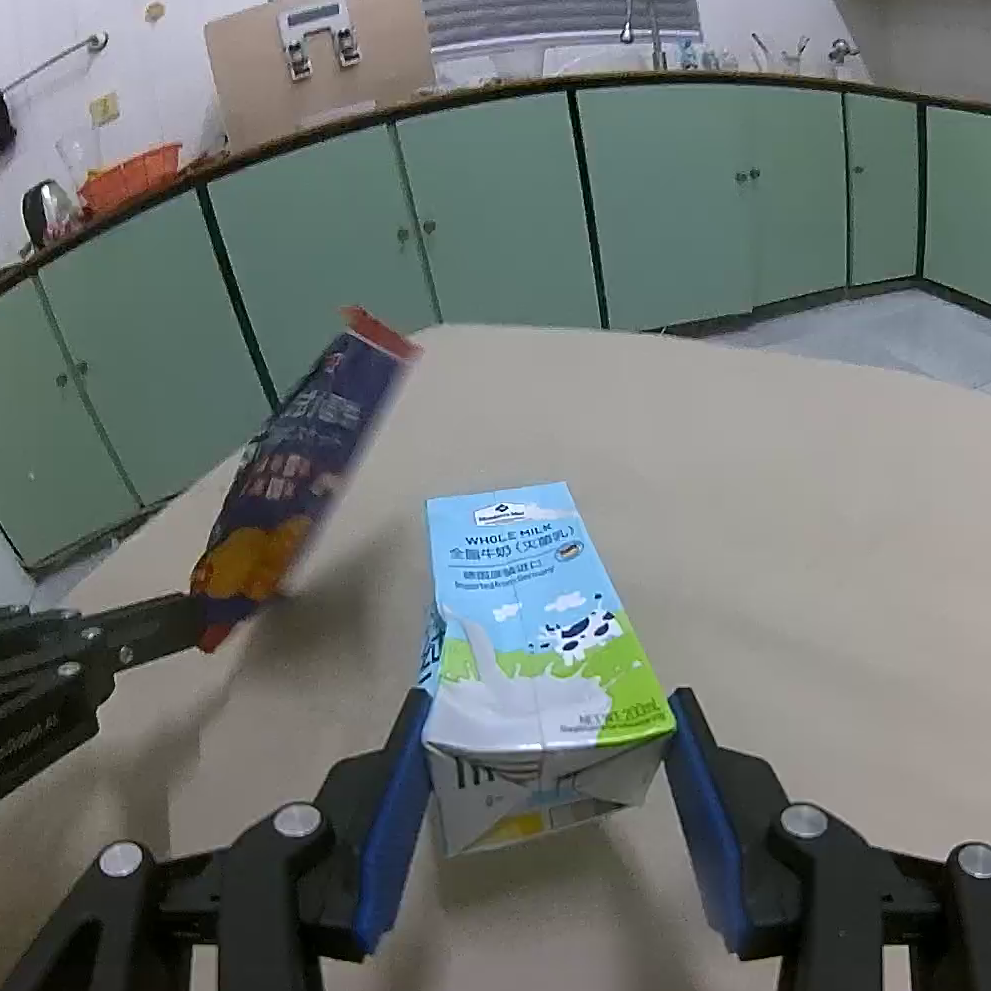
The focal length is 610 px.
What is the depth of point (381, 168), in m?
1.10
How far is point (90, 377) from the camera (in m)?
1.07
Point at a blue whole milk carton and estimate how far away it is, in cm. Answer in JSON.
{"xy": [550, 724], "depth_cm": 10.8}
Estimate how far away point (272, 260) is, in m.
1.13
